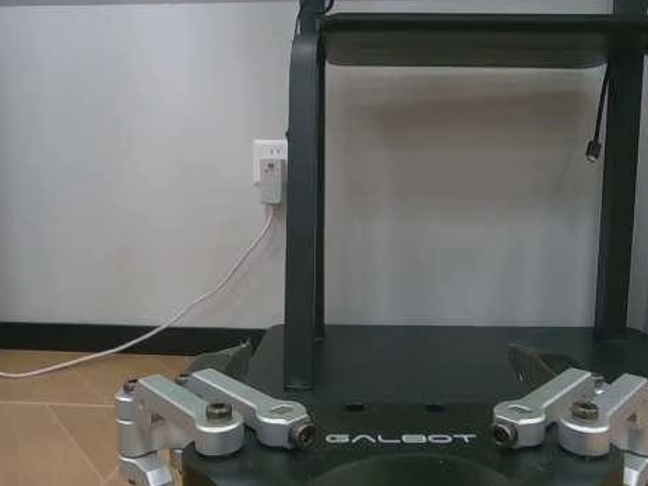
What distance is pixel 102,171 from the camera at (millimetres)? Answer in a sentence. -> Its depth is about 1108 mm.
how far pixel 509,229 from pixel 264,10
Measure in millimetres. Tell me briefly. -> roughly 624 mm
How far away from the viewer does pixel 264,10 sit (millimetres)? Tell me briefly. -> About 1024 mm from the camera.
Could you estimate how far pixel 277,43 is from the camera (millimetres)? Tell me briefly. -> Depth: 1031 mm.
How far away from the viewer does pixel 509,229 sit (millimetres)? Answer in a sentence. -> That's 1033 mm.
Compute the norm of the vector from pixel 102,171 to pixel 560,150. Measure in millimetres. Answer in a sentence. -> It comes to 892 mm.
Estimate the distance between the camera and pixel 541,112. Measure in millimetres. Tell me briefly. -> Depth: 994 mm.
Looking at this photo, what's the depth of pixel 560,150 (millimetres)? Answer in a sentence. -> It's about 1001 mm away.
